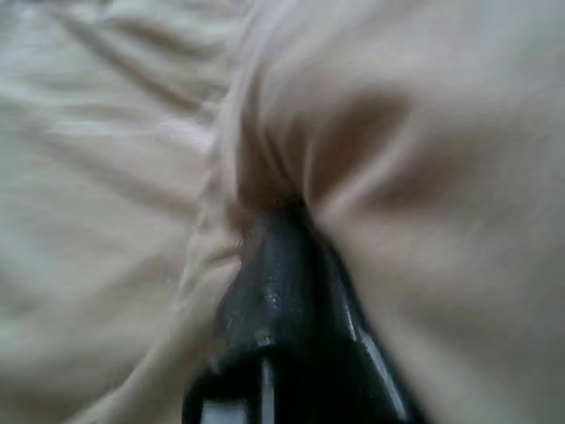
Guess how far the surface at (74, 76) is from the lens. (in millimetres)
196 millimetres.

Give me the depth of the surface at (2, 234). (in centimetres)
15.8 centimetres.

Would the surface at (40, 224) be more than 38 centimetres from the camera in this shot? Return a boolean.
False

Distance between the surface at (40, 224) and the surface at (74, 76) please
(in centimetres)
8.9 centimetres.

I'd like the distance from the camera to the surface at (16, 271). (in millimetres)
150 millimetres.

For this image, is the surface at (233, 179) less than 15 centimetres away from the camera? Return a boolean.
True

